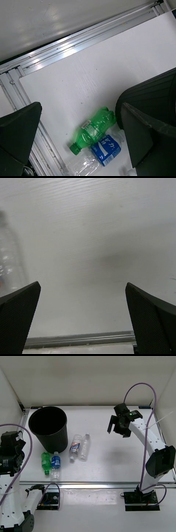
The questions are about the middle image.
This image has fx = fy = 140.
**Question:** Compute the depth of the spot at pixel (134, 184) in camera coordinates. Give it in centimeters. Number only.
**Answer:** 25.2

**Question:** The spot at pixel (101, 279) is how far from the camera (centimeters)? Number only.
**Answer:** 33.6

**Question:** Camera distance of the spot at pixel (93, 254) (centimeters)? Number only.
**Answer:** 31.3

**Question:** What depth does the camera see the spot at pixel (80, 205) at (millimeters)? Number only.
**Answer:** 277

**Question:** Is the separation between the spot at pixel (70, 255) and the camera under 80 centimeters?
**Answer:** Yep.

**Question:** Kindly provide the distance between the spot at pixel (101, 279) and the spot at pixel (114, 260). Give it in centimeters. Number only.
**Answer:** 5.6

